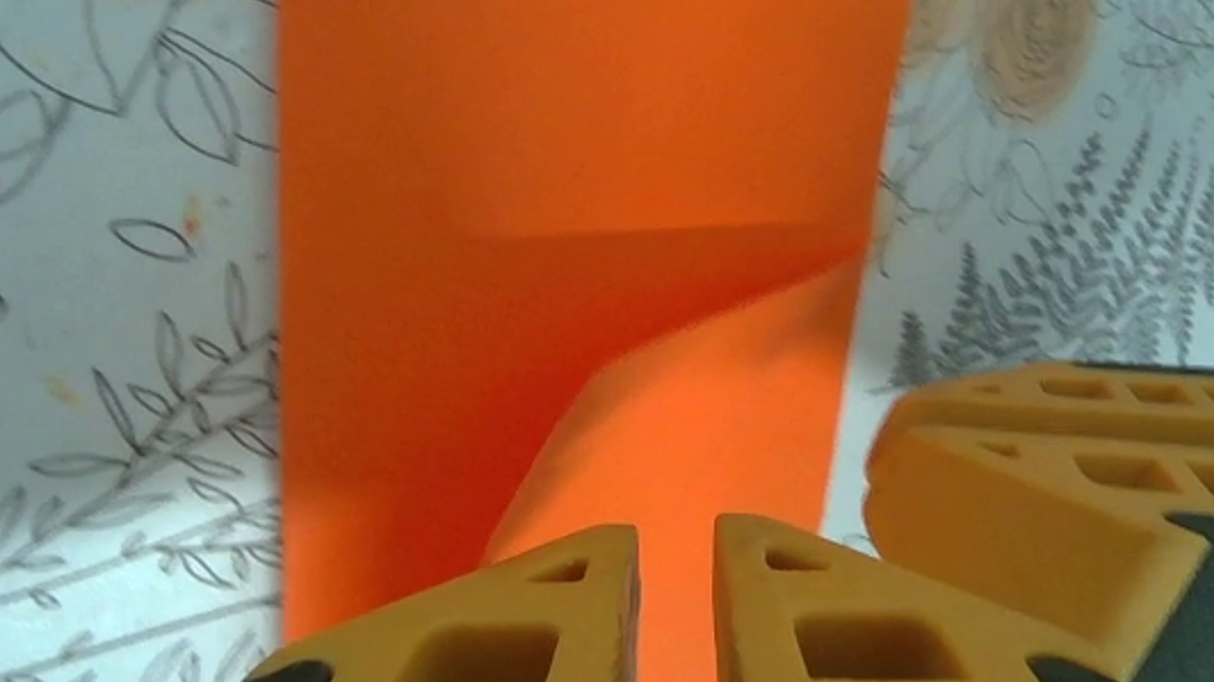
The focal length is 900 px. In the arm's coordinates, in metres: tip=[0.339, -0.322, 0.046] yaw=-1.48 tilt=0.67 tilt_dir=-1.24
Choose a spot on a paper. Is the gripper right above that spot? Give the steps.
Paper: pixel (601, 26)
Where the gripper would land: (516, 429)
Error right in the image ≈ 0.015 m
Error up in the image ≈ 0.052 m
Image right, in the arm's axes = (cos(yaw), sin(yaw)) = (cos(-1.48), sin(-1.48)) = (0.091, -0.996)
Image up, in the arm's axes = (-sin(yaw), cos(yaw)) = (0.996, 0.091)
Move = error right * image right + error up * image up = 0.015 * (0.091, -0.996) + 0.052 * (0.996, 0.091) = (0.053, -0.010) m
Target = tip + move = (0.339, -0.322) + (0.053, -0.010) = (0.392, -0.332) m
Length of the move = sqrt(0.053^2 + (-0.010)^2) = 0.054 m
Lined up (within 0.02 m)? 0.054 >= 0.02, so no
